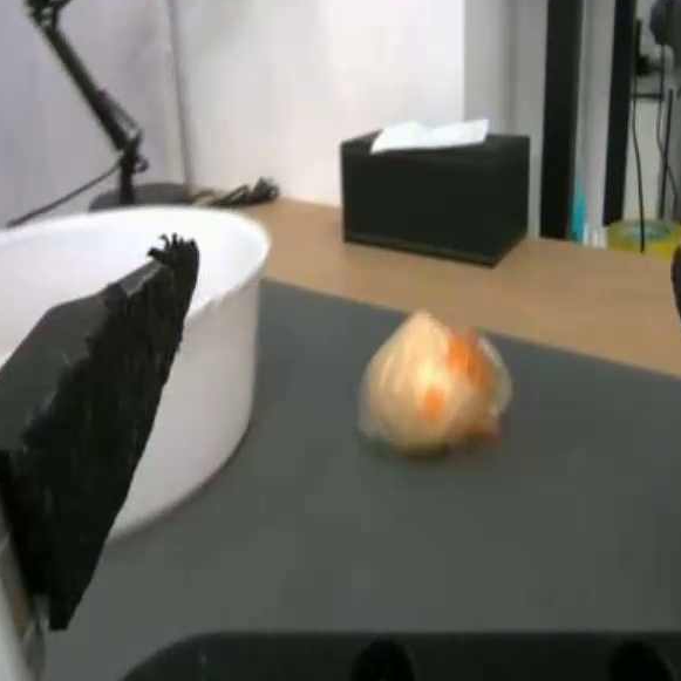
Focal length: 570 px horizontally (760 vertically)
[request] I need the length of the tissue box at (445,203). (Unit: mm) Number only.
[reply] 223
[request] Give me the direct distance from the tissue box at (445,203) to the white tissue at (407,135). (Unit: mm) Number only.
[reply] 79
